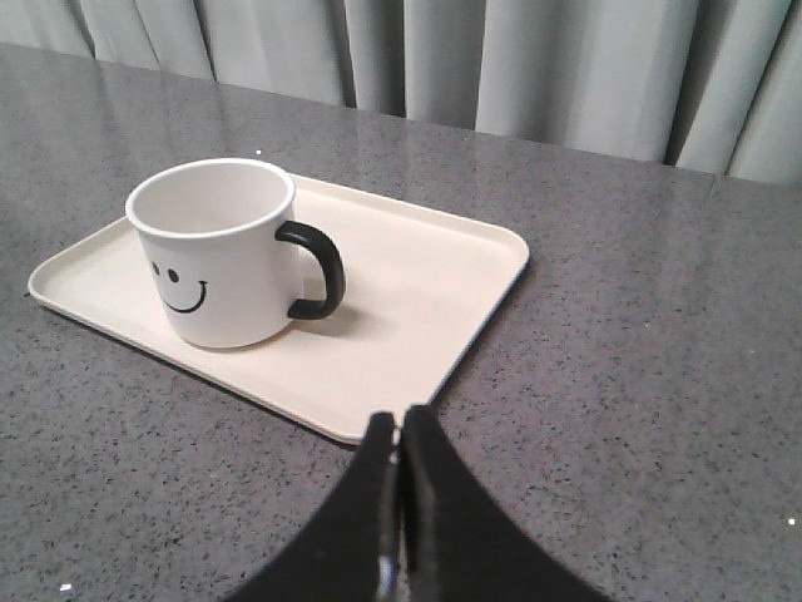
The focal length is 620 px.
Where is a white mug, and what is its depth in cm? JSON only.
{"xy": [221, 235], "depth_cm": 32.1}
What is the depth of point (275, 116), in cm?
69.1
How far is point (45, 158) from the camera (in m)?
0.618
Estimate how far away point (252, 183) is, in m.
0.394
